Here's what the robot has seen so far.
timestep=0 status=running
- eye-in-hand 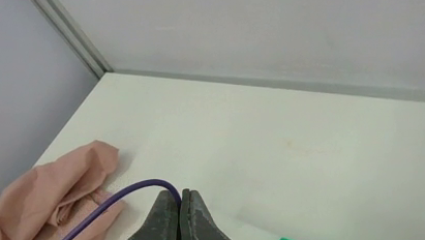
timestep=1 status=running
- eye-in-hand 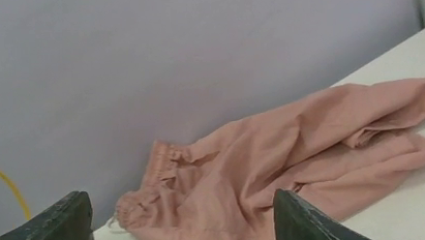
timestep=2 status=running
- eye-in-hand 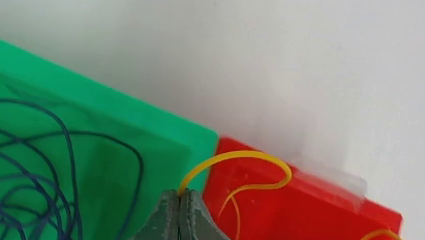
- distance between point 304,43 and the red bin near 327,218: 13 cm
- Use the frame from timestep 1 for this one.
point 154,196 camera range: 66 cm
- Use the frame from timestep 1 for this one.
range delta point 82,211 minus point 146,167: -64 cm
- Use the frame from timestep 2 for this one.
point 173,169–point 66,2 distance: 11 cm
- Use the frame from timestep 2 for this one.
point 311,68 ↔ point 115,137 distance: 15 cm
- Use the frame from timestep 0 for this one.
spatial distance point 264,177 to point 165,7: 29 cm
